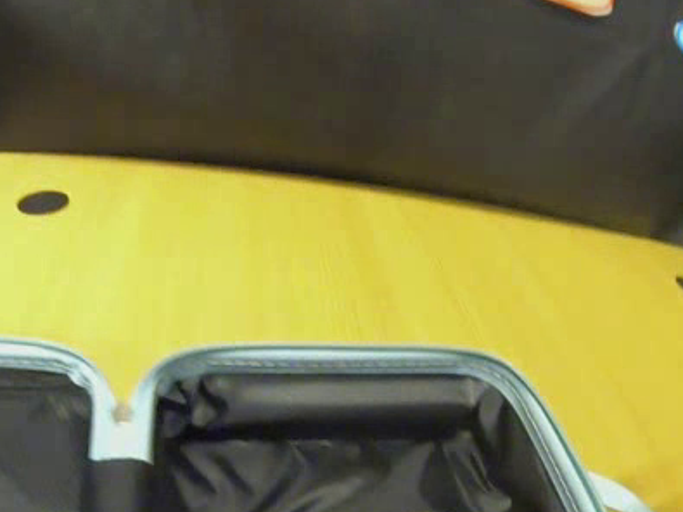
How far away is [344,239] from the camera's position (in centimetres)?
59.2

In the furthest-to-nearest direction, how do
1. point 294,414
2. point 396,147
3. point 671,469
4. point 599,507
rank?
1. point 396,147
2. point 671,469
3. point 294,414
4. point 599,507

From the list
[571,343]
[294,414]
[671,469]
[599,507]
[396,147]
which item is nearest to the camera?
[599,507]

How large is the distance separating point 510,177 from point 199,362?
1.875ft

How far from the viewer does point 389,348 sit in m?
0.316

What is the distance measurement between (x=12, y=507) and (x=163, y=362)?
116 millimetres

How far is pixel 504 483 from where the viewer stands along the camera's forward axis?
0.295m

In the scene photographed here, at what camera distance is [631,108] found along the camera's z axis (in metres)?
0.662

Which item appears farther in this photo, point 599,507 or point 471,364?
point 471,364

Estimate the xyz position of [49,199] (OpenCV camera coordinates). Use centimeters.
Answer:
(-31.3, -8.0, 54.1)

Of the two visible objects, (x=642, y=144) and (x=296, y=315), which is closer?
(x=296, y=315)

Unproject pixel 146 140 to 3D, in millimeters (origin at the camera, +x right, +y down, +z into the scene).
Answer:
(-226, -162, 618)

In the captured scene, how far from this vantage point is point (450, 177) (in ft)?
2.359

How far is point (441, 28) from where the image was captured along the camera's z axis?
581mm

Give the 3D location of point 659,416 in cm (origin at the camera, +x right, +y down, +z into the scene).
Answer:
(31.5, 16.0, 45.4)

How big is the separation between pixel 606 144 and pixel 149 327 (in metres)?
0.645

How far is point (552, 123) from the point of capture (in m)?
0.672

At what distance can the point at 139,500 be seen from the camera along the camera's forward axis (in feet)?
0.653

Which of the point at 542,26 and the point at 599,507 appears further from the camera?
the point at 542,26

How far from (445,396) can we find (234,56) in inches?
18.16

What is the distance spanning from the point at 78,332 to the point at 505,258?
48.2cm

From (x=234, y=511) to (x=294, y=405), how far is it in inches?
3.00

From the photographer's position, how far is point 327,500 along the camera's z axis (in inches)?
11.18
